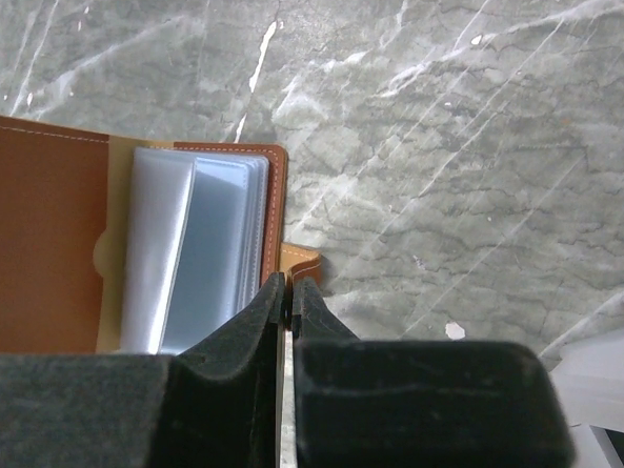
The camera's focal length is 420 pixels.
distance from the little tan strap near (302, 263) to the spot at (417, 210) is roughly 0.052 m
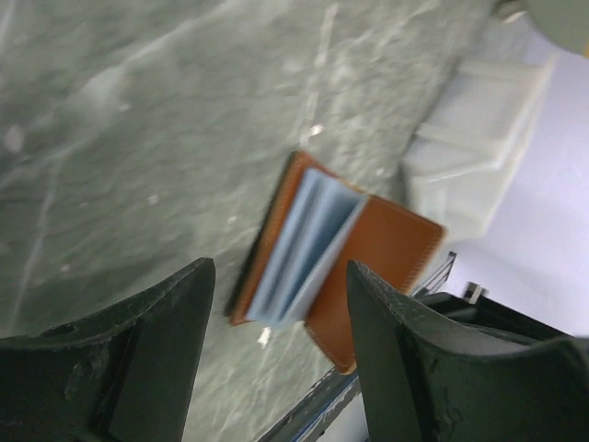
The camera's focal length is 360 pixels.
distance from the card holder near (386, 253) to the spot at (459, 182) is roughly 0.234 m
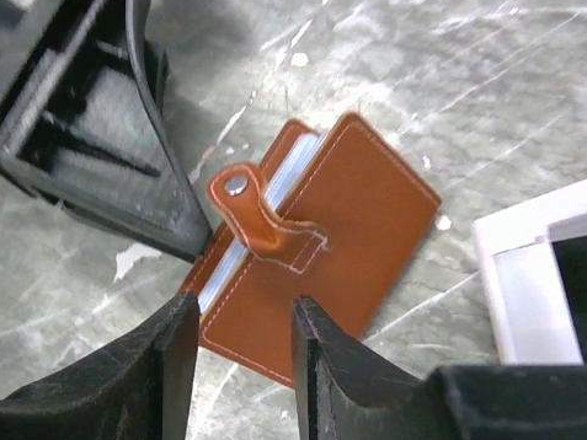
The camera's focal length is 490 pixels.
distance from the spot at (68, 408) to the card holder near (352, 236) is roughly 0.154 m
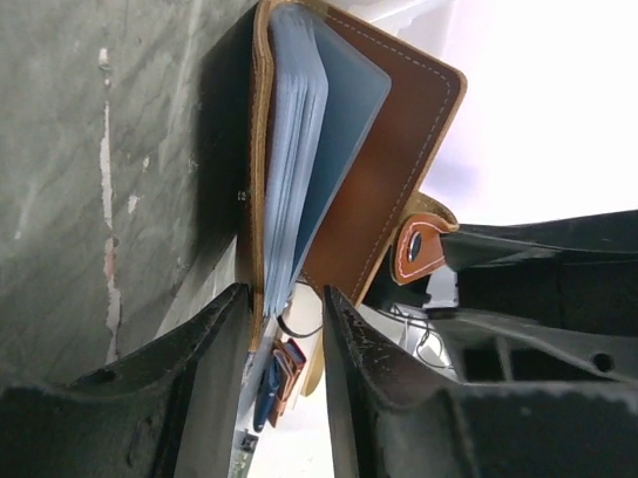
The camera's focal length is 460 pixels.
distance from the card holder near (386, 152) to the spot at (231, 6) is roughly 0.070 m
